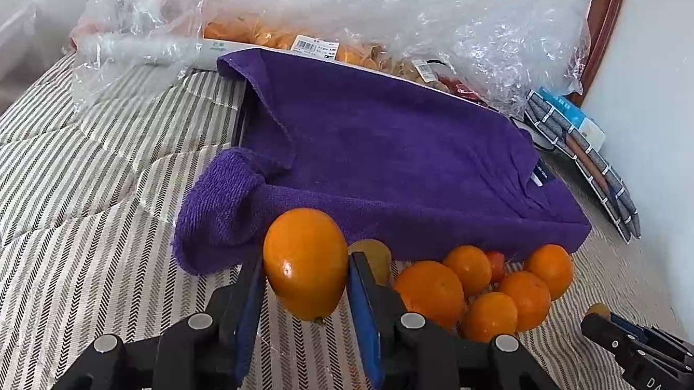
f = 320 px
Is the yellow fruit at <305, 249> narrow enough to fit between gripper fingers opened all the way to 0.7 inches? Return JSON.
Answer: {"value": false}
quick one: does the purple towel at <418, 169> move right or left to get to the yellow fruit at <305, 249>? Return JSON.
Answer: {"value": "left"}
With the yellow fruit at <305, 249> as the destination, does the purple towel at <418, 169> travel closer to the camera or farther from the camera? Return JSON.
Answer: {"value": "closer"}
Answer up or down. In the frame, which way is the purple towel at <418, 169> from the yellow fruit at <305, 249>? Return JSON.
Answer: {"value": "up"}
